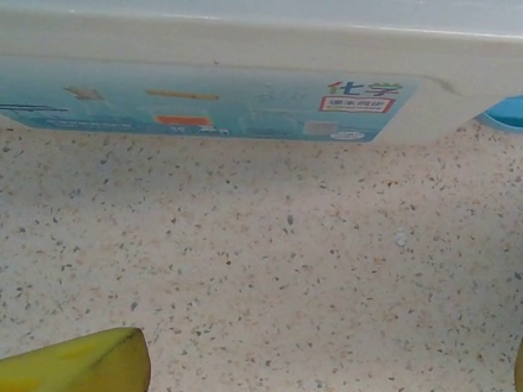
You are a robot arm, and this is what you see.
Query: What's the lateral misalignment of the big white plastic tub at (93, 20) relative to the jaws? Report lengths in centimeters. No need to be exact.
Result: left: 5cm
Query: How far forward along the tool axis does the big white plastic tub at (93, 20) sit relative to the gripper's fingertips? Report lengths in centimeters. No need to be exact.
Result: ~4cm
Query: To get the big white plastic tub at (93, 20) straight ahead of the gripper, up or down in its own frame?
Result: up
